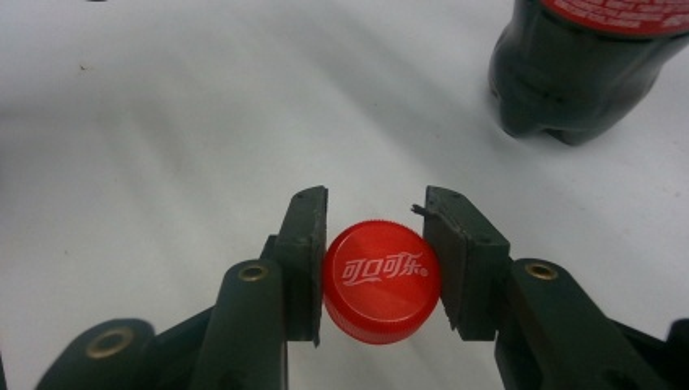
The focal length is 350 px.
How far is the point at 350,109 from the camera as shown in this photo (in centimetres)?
18.7

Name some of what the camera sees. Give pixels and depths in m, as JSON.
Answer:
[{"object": "red bottle cap", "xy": [382, 281], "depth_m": 0.082}]

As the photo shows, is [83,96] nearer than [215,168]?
No

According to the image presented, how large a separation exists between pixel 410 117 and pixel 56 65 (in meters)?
0.238

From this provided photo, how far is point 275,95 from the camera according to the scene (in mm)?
198

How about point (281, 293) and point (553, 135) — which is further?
point (553, 135)

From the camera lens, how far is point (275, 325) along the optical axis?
0.181 feet

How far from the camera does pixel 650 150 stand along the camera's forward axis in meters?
0.156

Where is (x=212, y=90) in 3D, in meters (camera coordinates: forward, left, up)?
(0.206, 0.077, 0.061)

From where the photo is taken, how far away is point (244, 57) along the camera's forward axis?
0.706 ft

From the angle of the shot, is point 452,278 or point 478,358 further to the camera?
point 478,358

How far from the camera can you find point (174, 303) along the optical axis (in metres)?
0.153

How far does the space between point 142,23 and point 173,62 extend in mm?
52

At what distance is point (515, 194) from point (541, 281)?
3.92 inches

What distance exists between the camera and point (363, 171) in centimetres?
17.0

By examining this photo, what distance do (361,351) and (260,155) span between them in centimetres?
10.5

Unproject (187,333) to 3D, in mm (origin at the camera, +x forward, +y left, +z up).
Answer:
(64, 28, -25)

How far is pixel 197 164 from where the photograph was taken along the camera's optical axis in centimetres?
18.4
